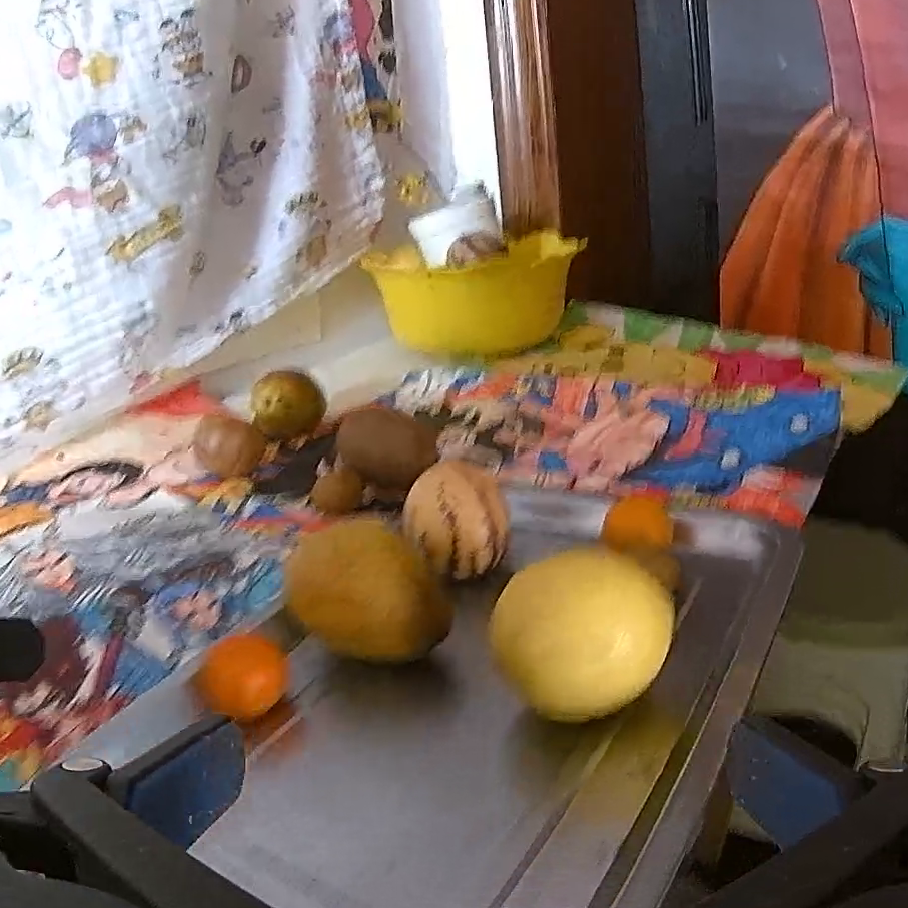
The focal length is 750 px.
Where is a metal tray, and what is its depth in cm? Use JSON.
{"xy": [412, 793], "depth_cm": 23.0}
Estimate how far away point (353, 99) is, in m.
0.633
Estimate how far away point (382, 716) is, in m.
0.265
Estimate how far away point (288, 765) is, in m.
0.244
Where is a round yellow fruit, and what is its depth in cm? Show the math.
Pixel: (579, 630)
Opposite edges: (516, 690), (647, 571)
Size in pixels = sqrt((647 - 516)**2 + (690 - 571)**2) = 177 px
True size ~ 5.7 cm
Depth = focal length * true size / size in pixels = 750 * 5.7 / 177 = 24.2 cm
